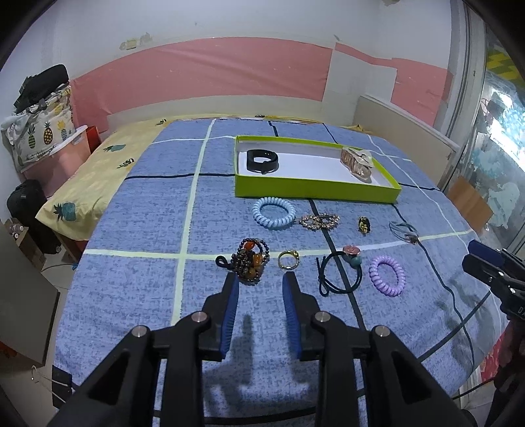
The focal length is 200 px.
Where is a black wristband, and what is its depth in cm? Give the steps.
Position in the image: (266, 166)
Edges: (246, 161), (278, 161)
Apparent span = 278 - 246 = 32 px
Physical span ~ 5.0 cm
Distance = focal length * physical span / apparent span = 200 * 5.0 / 32 = 31.2 cm
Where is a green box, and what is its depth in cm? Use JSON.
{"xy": [292, 181], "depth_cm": 25.2}
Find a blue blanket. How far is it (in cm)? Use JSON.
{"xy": [148, 269], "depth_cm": 17.6}
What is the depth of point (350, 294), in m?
0.175
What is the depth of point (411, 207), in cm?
30.2
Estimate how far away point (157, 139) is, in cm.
40.3
